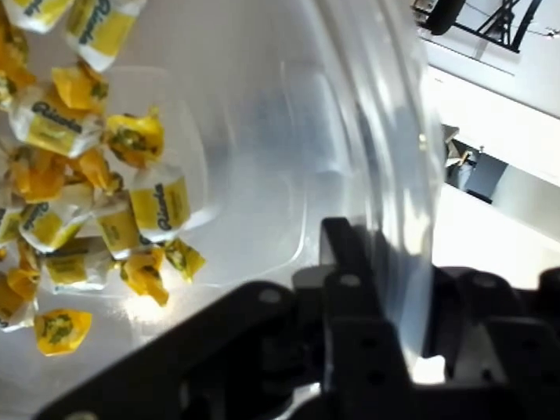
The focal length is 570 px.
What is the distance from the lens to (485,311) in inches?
4.47

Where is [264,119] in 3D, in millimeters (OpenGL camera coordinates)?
(-5, 30, -187)

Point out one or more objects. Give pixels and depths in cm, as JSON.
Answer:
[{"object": "yellow-and-white wrapped candy", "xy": [52, 125], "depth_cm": 16.7}]

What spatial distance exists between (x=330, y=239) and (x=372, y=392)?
71mm

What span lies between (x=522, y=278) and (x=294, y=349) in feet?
10.157

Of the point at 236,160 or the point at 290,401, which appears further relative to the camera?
the point at 236,160

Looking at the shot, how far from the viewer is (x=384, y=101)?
13.8cm

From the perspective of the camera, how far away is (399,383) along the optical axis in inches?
3.47

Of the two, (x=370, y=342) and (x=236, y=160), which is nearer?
(x=370, y=342)

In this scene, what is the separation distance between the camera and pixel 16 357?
225 mm

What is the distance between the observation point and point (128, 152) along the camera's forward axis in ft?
0.580

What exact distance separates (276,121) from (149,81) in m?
0.044

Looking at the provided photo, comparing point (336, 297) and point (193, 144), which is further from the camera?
point (193, 144)

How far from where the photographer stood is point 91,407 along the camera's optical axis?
8.8 centimetres

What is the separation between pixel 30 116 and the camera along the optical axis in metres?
0.165

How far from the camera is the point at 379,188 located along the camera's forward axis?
0.143m

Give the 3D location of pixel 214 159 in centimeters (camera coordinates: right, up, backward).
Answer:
(-2.3, 1.8, -19.8)
